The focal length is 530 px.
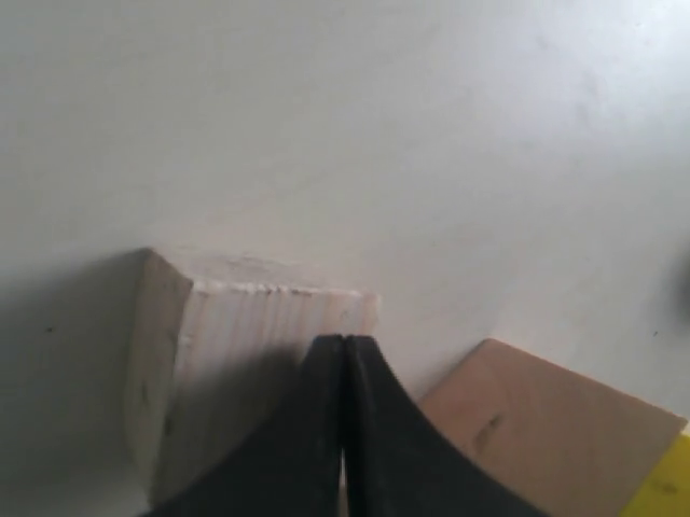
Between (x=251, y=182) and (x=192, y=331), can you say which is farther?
(x=251, y=182)

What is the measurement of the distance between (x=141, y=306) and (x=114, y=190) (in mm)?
33

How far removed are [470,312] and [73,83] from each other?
16.0cm

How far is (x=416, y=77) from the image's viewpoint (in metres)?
0.19

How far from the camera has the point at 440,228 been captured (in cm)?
20.3

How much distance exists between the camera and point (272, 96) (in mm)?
164

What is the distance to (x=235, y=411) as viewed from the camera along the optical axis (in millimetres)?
111

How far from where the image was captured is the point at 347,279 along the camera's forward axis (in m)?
0.18

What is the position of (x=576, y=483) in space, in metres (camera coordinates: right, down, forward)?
(0.069, 0.074, 0.158)

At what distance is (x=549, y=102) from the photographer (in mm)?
222

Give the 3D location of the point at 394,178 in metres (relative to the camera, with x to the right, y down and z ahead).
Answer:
(0.018, -0.020, 0.189)

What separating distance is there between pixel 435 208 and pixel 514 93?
0.06 m

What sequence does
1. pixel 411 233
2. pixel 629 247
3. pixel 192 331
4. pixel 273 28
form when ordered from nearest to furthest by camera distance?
1. pixel 192 331
2. pixel 273 28
3. pixel 411 233
4. pixel 629 247

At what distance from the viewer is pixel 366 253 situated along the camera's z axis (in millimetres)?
188

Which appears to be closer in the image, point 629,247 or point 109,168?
point 109,168

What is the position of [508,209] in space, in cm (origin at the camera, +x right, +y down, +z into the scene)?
(6.8, -1.0, 21.8)

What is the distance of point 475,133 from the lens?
0.672 feet

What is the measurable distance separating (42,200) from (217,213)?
0.148 feet

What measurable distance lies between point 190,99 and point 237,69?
17 millimetres

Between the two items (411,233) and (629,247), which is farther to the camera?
(629,247)

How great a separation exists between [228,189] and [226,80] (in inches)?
1.25

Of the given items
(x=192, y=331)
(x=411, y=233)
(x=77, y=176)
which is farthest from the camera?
(x=411, y=233)

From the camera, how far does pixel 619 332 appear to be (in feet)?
0.87
